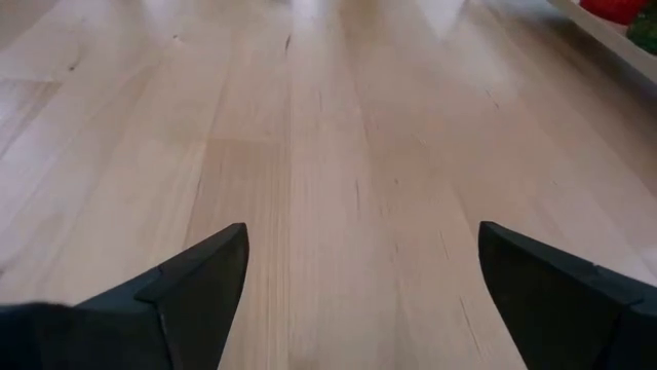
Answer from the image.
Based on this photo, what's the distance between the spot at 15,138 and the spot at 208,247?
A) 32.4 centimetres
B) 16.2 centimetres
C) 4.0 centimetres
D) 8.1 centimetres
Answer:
B
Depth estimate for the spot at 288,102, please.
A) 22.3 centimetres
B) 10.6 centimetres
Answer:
A
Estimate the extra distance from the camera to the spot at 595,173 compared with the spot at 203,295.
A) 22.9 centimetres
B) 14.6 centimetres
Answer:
B
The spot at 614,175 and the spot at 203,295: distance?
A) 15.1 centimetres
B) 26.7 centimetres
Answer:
B
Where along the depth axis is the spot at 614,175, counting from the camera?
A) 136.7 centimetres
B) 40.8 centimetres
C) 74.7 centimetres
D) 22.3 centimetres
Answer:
D
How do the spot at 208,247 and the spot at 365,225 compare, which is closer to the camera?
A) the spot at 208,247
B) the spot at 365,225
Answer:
A
